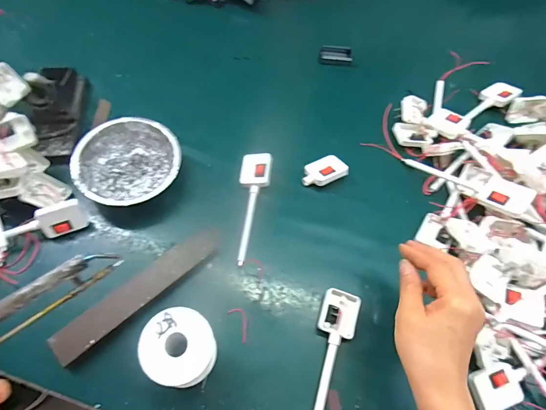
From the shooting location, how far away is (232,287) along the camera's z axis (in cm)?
41.0

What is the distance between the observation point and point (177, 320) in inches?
13.13

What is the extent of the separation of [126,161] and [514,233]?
0.504 meters

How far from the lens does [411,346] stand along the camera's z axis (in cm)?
31.5

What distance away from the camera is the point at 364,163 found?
518mm

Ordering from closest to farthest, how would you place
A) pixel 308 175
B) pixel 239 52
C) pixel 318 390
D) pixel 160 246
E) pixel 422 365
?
pixel 422 365
pixel 318 390
pixel 160 246
pixel 308 175
pixel 239 52

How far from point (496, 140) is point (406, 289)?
303 mm

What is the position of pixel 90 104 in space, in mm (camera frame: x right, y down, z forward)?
(-266, -145, 504)

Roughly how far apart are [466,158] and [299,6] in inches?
15.23

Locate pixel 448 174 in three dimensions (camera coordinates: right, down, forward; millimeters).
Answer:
(241, -43, 509)

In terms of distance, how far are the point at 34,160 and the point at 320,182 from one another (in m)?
0.366

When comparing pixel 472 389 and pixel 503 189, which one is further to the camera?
pixel 503 189

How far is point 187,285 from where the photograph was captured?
40.0 centimetres

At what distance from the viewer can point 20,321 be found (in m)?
0.246

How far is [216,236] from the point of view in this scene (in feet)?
1.427

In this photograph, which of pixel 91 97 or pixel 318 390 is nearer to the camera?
pixel 318 390

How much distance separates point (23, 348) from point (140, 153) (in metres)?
0.263

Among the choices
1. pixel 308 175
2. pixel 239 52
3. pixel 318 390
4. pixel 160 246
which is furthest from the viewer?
pixel 239 52

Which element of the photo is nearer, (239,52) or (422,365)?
(422,365)

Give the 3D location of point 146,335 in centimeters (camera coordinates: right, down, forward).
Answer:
(-11.7, 12.0, 32.1)

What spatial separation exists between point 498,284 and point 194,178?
0.381 meters

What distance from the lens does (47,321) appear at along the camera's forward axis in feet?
1.146

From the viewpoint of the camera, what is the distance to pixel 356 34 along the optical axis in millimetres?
655
